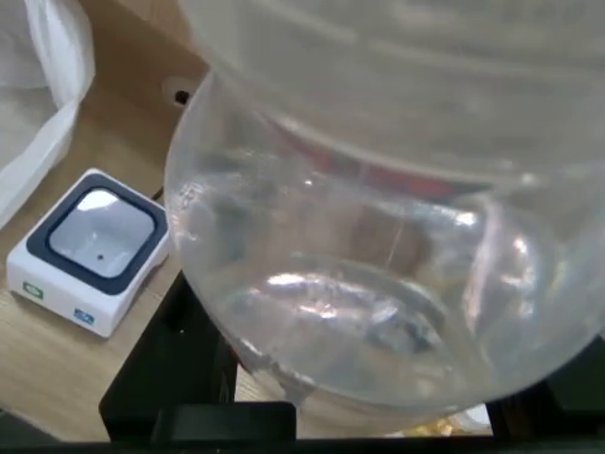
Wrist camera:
The spot at (3, 275) is how far from the camera?
[1] 667 millimetres [2] 1264 millimetres [3] 352 millimetres [4] 2395 millimetres
Answer:
[3] 352 millimetres
Less than 200 millimetres between the lens and the spot at (158, 221)?
[1] No [2] Yes
Answer:
[1] No
The spot at (93, 346): more than 300 millimetres from the lens or not?
[1] Yes [2] No
Answer:
[1] Yes
Camera-to-spot at (33, 342) range?
[1] 338 millimetres [2] 95 millimetres [3] 636 millimetres [4] 180 millimetres
Answer:
[1] 338 millimetres
closest to cam between the spot at (190, 83) and the spot at (87, 407)?
[1] the spot at (87, 407) [2] the spot at (190, 83)
Answer:
[1] the spot at (87, 407)
